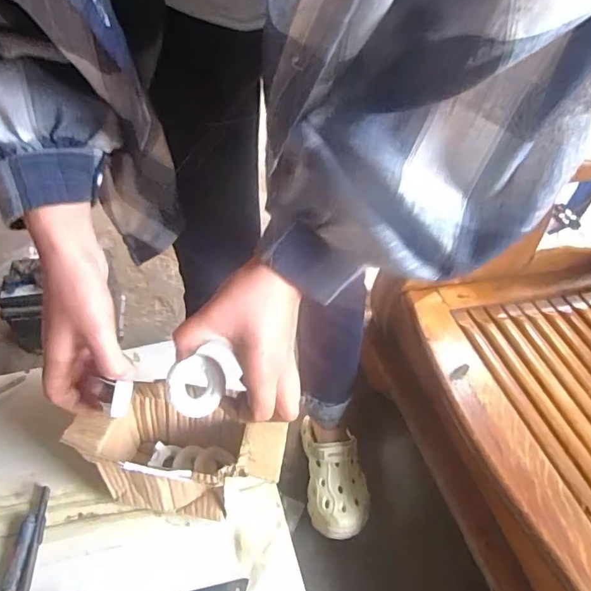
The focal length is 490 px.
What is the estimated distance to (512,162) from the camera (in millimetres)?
315

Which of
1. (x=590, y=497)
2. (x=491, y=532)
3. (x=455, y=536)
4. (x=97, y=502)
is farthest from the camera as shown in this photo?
(x=455, y=536)

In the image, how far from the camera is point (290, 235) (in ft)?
1.153

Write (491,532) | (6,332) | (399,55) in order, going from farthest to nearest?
(6,332), (491,532), (399,55)

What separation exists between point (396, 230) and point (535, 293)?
76.5cm

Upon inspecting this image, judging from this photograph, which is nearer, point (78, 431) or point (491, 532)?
point (78, 431)

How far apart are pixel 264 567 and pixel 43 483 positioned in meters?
0.258

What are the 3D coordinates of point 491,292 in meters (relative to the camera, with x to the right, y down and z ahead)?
(0.349, -0.002, 0.938)

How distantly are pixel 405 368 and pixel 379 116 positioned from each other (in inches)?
27.19

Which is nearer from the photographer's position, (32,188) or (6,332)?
(32,188)

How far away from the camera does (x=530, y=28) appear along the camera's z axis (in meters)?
0.238

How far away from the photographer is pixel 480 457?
72.5 cm

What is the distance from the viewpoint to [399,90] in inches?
12.47

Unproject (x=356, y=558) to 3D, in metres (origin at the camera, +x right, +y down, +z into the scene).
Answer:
(0.109, 0.487, 0.909)

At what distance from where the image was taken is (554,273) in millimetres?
1022

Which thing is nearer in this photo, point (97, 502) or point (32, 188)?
point (32, 188)

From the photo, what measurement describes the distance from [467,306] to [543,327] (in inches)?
5.27

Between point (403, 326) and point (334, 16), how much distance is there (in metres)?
0.796

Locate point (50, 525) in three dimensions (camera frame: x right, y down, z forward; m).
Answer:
(-0.260, 0.244, 0.485)

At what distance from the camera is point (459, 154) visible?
334mm

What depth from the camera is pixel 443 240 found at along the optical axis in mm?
326

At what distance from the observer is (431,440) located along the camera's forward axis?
2.900 ft

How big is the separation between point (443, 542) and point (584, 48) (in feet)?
2.674
